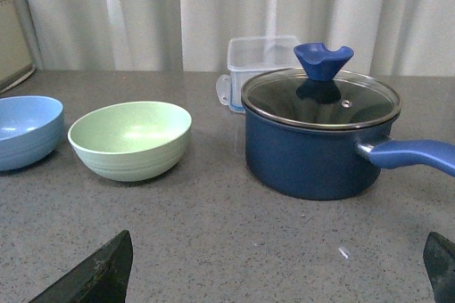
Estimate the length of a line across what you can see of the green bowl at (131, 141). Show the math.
True span ≈ 12.6 cm
Edge pixels: (70, 141), (189, 141)
Span in the image = 189 - 70 = 119 px
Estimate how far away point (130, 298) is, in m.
0.268
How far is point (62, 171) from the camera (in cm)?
42.0
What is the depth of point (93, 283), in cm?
7.8
